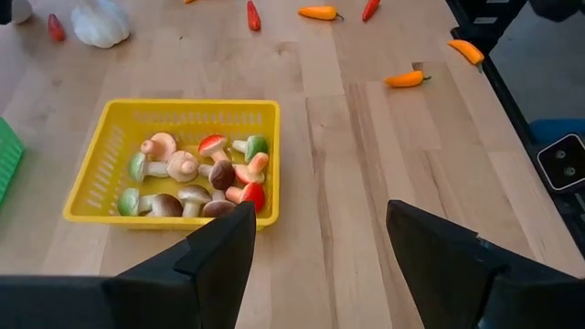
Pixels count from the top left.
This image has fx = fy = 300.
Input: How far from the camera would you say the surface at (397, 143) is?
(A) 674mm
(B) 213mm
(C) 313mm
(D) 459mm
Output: (C)
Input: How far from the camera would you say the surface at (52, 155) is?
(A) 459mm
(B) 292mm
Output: (B)
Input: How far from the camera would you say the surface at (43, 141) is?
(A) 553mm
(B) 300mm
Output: (B)
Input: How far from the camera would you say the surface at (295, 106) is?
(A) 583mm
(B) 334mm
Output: (B)
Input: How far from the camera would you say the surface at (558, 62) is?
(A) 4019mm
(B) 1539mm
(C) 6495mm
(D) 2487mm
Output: (B)
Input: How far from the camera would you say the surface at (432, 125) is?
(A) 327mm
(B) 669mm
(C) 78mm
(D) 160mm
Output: (A)
